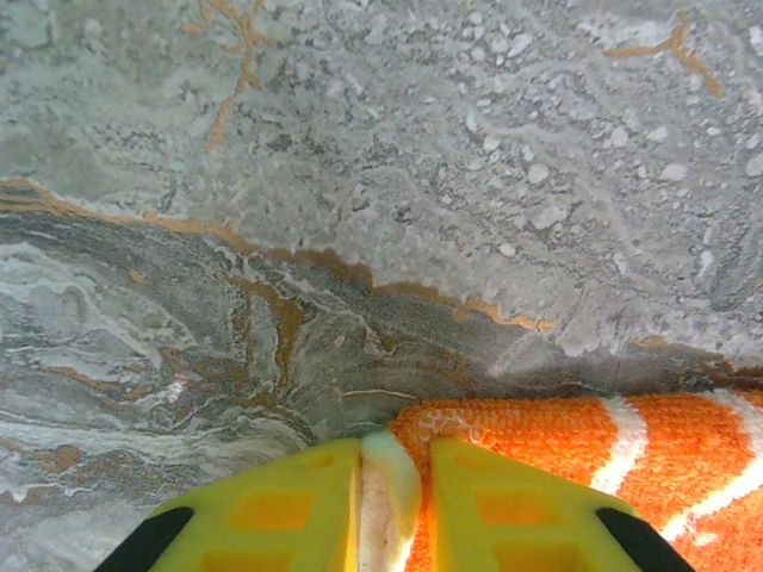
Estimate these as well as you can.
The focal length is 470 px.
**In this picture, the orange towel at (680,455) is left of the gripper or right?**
Right.

